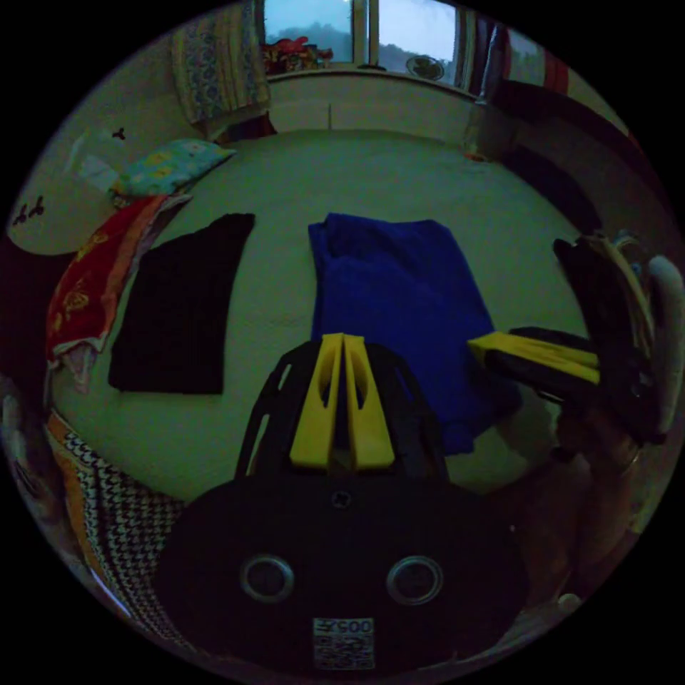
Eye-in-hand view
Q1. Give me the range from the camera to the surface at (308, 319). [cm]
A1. Looks like 38.9 cm.

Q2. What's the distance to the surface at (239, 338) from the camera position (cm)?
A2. Roughly 37.5 cm.

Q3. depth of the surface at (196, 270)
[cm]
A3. Somewhere near 42.1 cm.

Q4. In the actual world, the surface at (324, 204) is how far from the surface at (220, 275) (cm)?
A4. Looks like 39.3 cm.

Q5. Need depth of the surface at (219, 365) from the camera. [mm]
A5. Depth: 353 mm.

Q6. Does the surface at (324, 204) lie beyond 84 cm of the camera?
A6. No.

